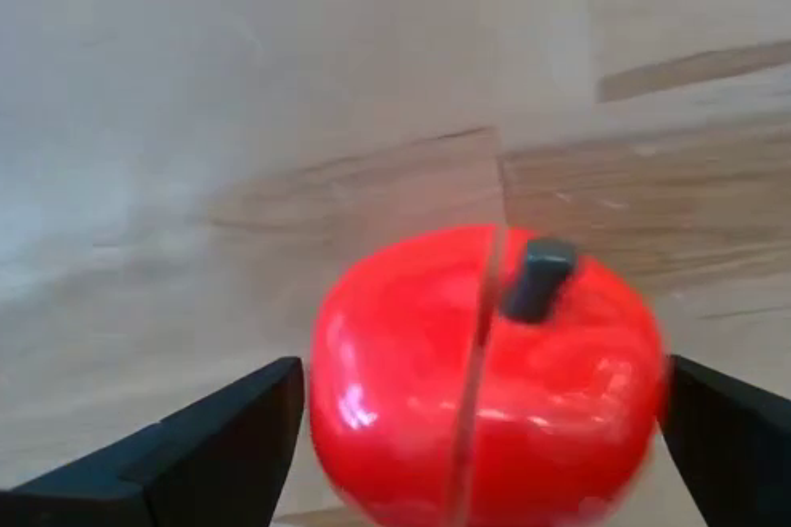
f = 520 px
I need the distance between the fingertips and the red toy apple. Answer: 34 millimetres
